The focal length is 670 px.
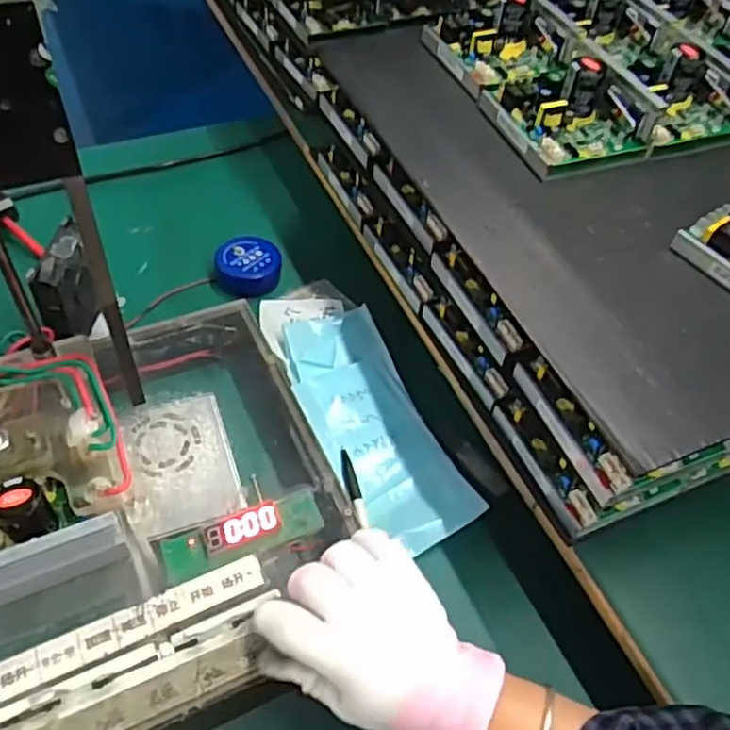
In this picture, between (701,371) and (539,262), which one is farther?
(539,262)

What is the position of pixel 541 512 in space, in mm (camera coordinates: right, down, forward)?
(130, 108, 492)

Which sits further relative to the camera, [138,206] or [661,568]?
[138,206]

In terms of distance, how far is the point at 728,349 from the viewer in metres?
0.426

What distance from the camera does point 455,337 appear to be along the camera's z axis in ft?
1.836

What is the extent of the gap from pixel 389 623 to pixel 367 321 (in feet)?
1.076

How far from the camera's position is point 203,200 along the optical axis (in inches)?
30.62

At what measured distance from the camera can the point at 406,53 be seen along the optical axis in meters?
0.620

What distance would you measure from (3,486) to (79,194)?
7.28 inches

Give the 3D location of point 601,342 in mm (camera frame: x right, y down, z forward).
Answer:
(150, -14, 426)

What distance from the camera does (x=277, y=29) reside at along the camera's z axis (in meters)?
0.802

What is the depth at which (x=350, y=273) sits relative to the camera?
2.347 feet

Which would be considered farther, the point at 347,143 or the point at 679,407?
the point at 347,143

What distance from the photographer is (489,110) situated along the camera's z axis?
1.840ft

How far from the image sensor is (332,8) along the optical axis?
723 millimetres

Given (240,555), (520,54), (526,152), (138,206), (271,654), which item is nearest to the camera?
(271,654)

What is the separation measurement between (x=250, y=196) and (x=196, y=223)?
77 mm

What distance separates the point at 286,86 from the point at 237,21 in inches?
5.91

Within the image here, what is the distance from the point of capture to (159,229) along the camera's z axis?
0.739 m

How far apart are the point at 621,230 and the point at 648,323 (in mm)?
88

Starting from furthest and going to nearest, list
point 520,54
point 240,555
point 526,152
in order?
point 520,54 > point 526,152 > point 240,555

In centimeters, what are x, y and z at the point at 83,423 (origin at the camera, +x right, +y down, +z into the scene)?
(-18.4, 3.8, 43.9)

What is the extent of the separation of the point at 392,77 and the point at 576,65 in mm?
158
